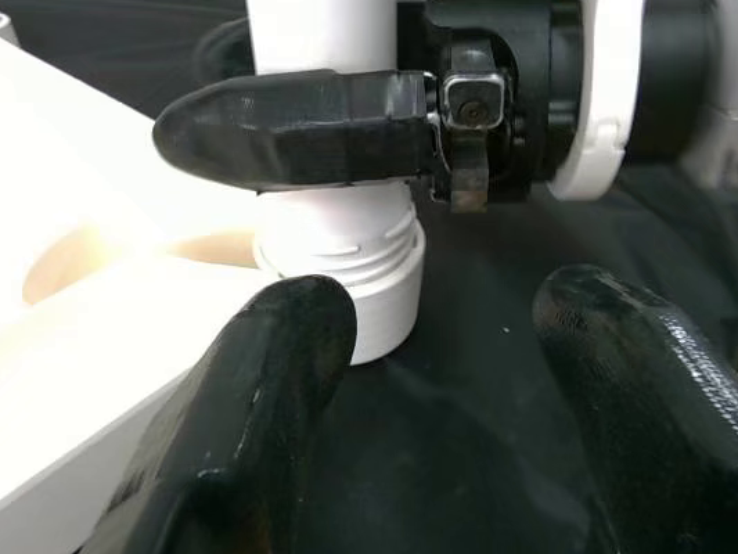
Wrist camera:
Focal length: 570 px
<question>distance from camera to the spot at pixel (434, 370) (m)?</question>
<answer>Approximately 0.192 m.</answer>
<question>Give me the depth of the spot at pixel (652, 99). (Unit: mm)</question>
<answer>Approximately 119 mm.</answer>
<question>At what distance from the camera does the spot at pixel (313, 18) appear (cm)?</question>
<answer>Approximately 12.4 cm.</answer>
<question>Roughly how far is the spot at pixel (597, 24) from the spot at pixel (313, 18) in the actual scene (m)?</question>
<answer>Approximately 0.060 m.</answer>
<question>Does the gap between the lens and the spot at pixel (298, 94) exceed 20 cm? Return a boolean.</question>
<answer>False</answer>
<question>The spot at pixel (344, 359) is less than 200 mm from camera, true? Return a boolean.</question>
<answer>True</answer>
